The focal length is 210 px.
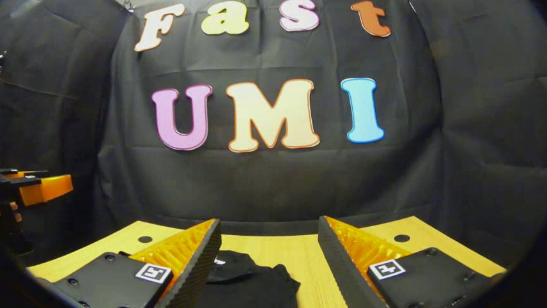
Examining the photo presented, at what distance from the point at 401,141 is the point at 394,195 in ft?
0.877

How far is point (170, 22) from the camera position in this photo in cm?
77.8

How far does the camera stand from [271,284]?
1.289ft

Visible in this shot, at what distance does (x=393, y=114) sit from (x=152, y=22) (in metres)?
1.311

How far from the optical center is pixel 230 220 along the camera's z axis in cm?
83.7

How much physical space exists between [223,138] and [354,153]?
522mm

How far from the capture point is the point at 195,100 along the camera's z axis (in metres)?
0.805

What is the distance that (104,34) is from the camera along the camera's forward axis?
656mm

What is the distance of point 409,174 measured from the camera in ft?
2.613

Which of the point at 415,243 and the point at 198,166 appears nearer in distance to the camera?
the point at 415,243

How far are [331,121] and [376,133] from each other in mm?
198

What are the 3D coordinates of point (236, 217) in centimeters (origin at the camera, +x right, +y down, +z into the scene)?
(-15.3, 30.2, 83.6)

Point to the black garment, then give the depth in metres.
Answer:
(249,296), 0.347 metres

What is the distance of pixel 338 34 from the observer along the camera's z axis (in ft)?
2.580

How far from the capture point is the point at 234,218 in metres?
0.836

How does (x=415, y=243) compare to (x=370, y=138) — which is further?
(x=370, y=138)

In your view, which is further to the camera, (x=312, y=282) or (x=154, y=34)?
(x=154, y=34)

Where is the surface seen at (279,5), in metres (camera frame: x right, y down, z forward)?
(0.041, -0.826, 0.795)
